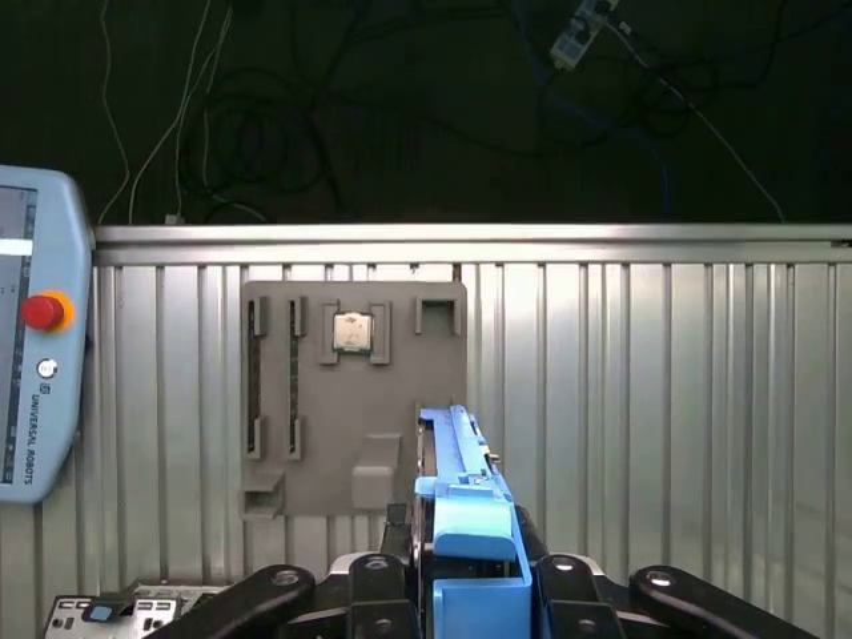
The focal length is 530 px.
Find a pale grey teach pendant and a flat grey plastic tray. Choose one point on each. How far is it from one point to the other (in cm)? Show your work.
Pale grey teach pendant: pixel (33, 386), depth ≈ 45.6 cm
Flat grey plastic tray: pixel (401, 374), depth ≈ 48.5 cm
Gap in the image plane ≈ 32.1 cm
Depth gap = 48.5 − 45.6 = 2.9 cm
Total distance = √(gap in the image plane² + depth gap²) = √(32.1² + 2.9²) = 32.2 cm
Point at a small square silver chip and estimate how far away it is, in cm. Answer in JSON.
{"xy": [353, 332], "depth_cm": 47.3}
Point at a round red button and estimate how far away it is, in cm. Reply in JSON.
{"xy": [43, 313], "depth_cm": 43.6}
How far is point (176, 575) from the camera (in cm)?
49.6
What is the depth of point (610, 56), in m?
1.312
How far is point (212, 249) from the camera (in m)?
0.491
